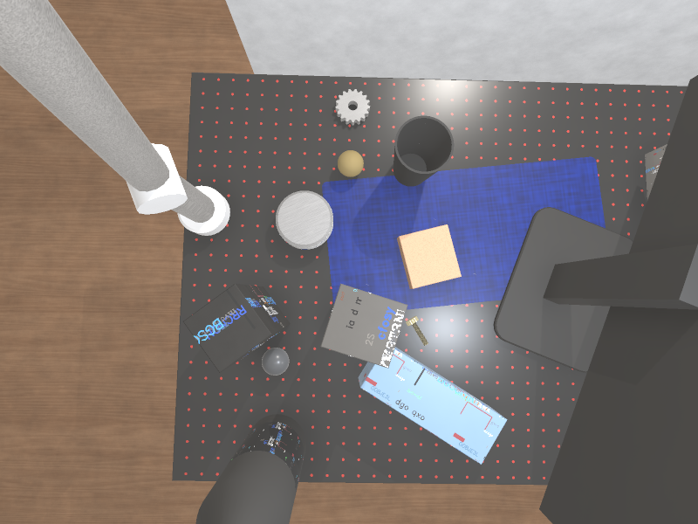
How far off is the ball at (275, 361) from whoever took this picture?
A) 63 centimetres
B) 15 centimetres
C) 128 centimetres
D) 31 centimetres
=> A
The gear at (352, 113) is how far from the camera?
A) 68 centimetres
B) 146 centimetres
=> A
I'm wondering how far the box at (434, 403) is from the ball at (275, 361).
A) 23 centimetres
B) 37 centimetres
=> A
Report the depth value at the box at (434, 403).
A) 59 centimetres
B) 110 centimetres
=> A
the depth at pixel (174, 186)?
A) 23 centimetres
B) 47 centimetres
C) 11 centimetres
=> B
